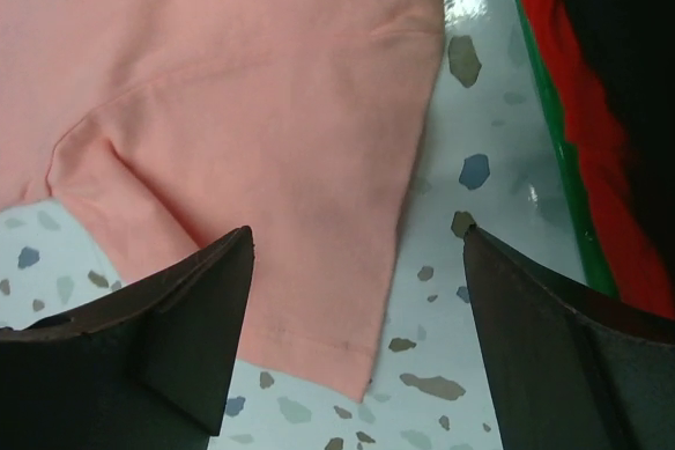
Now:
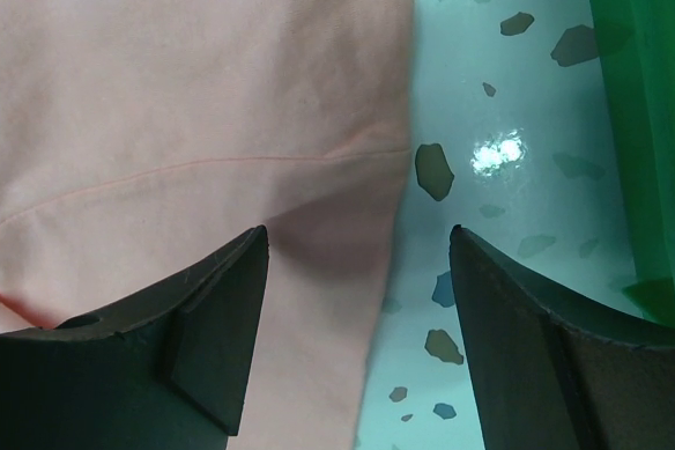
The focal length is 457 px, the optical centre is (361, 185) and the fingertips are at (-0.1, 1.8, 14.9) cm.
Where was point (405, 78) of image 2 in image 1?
out of view
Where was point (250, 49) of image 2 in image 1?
out of view
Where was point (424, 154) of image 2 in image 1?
[456, 45]
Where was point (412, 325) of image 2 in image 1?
[439, 208]
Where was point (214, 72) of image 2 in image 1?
out of view
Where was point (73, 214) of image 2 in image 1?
[177, 89]
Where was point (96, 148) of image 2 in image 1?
[198, 34]
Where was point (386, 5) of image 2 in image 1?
out of view
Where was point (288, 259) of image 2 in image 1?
[337, 131]
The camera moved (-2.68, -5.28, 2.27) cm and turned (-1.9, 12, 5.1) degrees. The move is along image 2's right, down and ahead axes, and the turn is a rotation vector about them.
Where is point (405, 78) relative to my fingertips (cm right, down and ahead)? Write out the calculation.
Match in image 1: out of view, so can't triangulate
Depth ~ 14.7 cm
Right of the camera = (x - centre x) * depth / focal length = (405 - 361) * 14.7 / 457 = 1.4 cm
Down from the camera = (y - centre y) * depth / focal length = (78 - 185) * 14.7 / 457 = -3.4 cm
From the fingertips = (right, down, depth) - fingertips = (1.4, -3.4, 14.7) - (-0.1, 1.8, 14.9) = (1.5, -5.2, -0.2) cm
Between the fingers? no
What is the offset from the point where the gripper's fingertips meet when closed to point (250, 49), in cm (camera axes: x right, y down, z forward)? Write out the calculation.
Match in image 1: out of view, so can't triangulate
Depth ~ 14.6 cm
Right of the camera = (x - centre x) * depth / focal length = (250 - 361) * 14.6 / 457 = -3.5 cm
Down from the camera = (y - centre y) * depth / focal length = (49 - 185) * 14.6 / 457 = -4.3 cm
From the fingertips = (right, down, depth) - fingertips = (-3.5, -4.3, 14.6) - (-0.1, 1.8, 14.9) = (-3.4, -6.1, -0.3) cm
Between the fingers? no
